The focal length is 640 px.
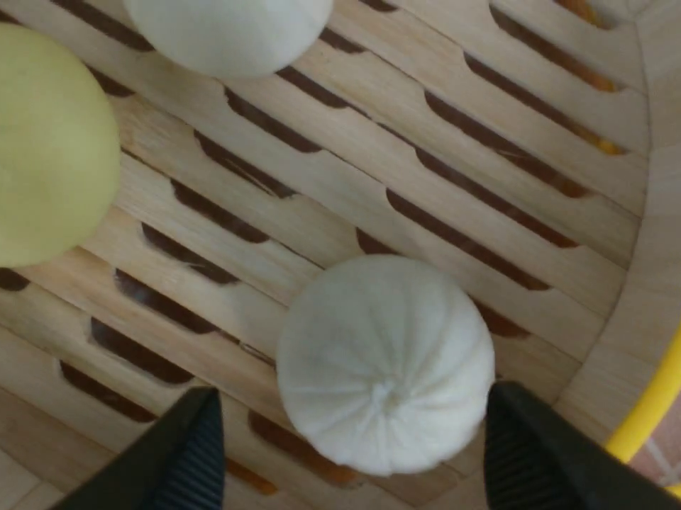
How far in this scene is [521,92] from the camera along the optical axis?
0.181 meters

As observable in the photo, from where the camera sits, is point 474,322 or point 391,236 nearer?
point 474,322

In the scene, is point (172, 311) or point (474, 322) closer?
point (474, 322)

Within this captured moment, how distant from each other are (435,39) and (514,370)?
9.3 cm

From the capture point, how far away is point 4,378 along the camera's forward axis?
0.170 metres

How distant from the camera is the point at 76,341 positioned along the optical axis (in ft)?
0.563

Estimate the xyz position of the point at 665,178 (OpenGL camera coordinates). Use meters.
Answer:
(0.081, 0.019, -0.163)

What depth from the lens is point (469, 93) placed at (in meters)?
0.179

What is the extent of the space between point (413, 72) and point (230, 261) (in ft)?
0.237

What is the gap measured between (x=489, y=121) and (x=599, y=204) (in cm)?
3.7

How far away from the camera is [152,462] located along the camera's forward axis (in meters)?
0.087

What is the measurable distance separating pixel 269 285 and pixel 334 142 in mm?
43

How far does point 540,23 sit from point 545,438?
12.8 centimetres

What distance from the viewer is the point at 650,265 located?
16.2cm

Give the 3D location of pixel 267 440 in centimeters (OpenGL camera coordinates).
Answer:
(-2.0, -5.1, -17.6)

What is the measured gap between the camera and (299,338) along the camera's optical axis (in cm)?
15.3

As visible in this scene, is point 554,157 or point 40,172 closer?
point 40,172

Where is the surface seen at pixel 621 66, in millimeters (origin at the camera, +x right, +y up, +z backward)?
(75, 51, -176)

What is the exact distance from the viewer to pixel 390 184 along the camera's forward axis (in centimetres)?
17.8

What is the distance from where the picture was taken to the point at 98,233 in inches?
6.77

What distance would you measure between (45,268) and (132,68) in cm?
5.9
